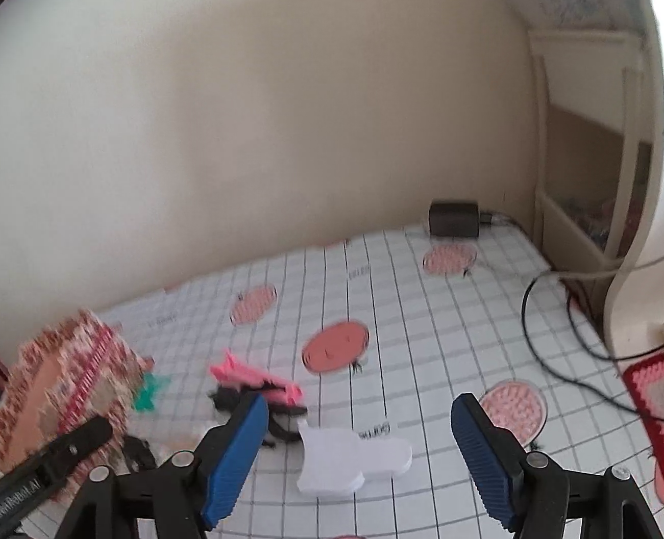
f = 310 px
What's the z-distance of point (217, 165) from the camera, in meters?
Roughly 0.474 meters
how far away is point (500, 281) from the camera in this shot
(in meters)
Roughly 0.320 meters
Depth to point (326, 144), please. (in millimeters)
Roughly 439 millimeters
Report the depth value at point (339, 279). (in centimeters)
Roughly 40.2 centimeters
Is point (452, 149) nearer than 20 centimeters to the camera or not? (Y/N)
N
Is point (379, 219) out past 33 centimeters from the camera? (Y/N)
Y
